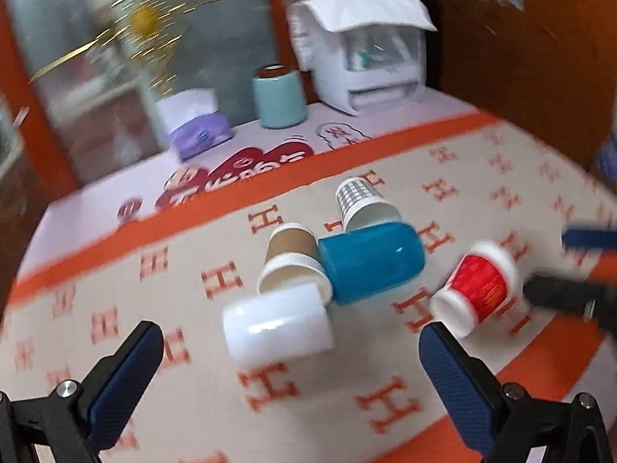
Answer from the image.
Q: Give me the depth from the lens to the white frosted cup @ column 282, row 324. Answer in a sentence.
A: The distance between the lens and the white frosted cup @ column 282, row 324 is 24.9 cm.
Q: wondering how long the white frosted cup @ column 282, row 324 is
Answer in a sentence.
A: In the real world, the longest dimension of the white frosted cup @ column 282, row 324 is about 8.9 cm.
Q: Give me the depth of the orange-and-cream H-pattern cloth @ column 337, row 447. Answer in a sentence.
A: The range from the camera to the orange-and-cream H-pattern cloth @ column 337, row 447 is 20.9 cm.
